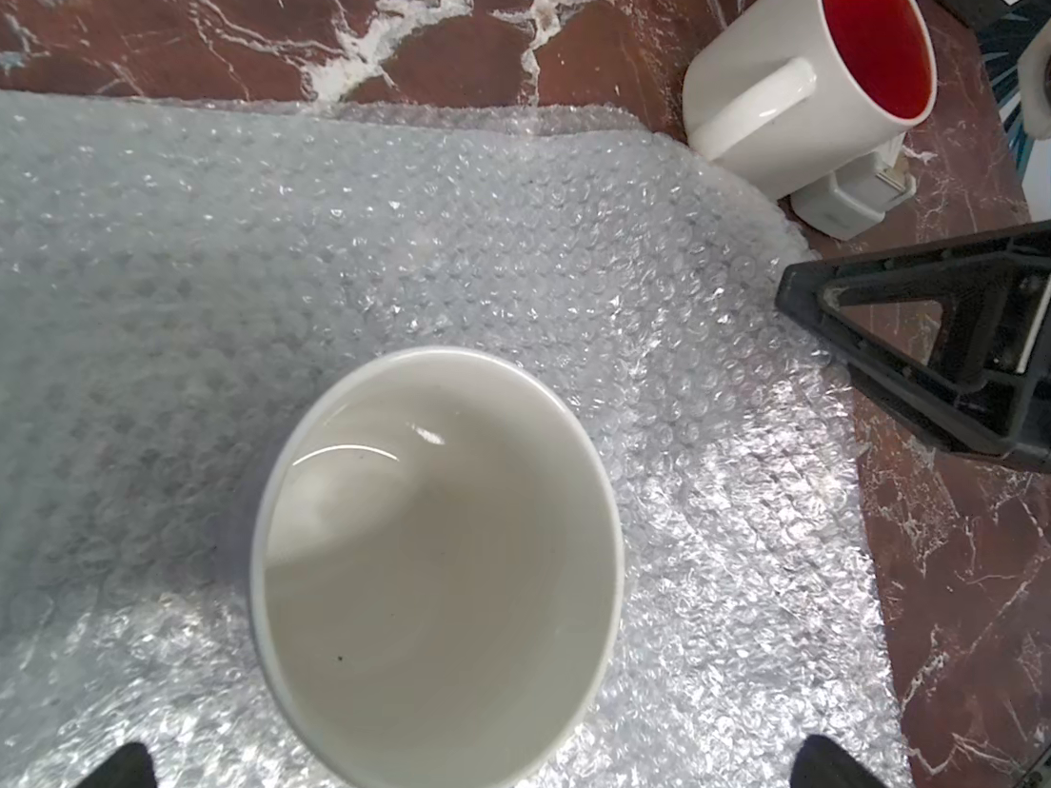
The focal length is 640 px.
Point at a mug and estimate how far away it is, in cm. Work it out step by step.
Position in the image: (814, 81)
Edges: (751, 6), (870, 150)
Size in pixels = √((870 - 751)² + (150 - 6)²) = 187 px
Real size ≈ 8.2 cm
Distance = focal length × real size / size in pixels = 640 × 8.2 / 187 = 28.1 cm
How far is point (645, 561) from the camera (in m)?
0.27
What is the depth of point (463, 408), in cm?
16.5
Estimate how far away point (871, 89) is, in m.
0.31
